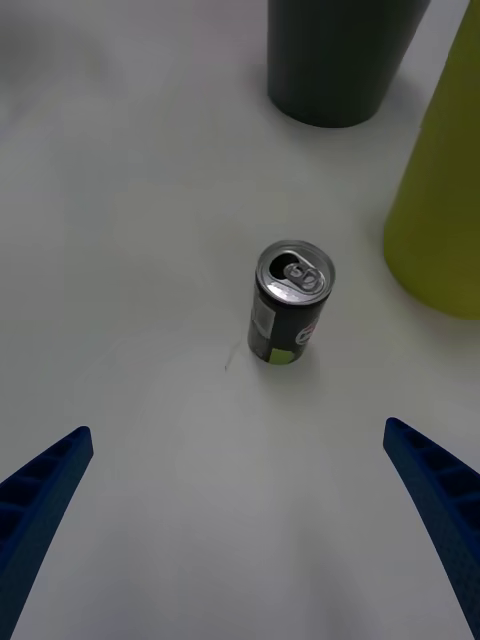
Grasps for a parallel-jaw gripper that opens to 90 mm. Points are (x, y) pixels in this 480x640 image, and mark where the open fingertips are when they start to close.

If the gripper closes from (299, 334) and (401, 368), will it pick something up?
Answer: No

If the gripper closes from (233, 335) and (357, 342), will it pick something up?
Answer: No

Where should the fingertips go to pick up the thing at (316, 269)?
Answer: [[239, 276], [336, 312]]

